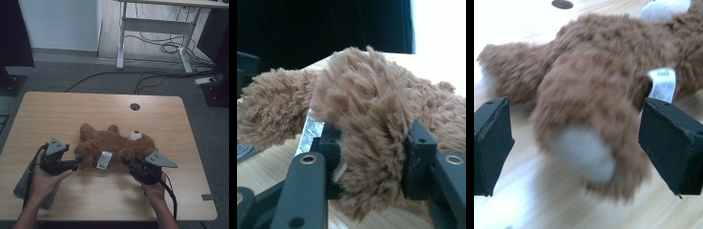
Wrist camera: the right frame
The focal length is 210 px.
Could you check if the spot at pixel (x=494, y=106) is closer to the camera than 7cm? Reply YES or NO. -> NO.
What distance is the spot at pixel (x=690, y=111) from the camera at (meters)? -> 0.308m.
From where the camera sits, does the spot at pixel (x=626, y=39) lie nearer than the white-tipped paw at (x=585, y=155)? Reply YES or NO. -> NO.
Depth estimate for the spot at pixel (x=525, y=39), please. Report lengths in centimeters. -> 34.2cm.
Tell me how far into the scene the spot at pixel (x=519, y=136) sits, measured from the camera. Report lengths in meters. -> 0.226m.
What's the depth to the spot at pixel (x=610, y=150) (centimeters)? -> 14.3cm.
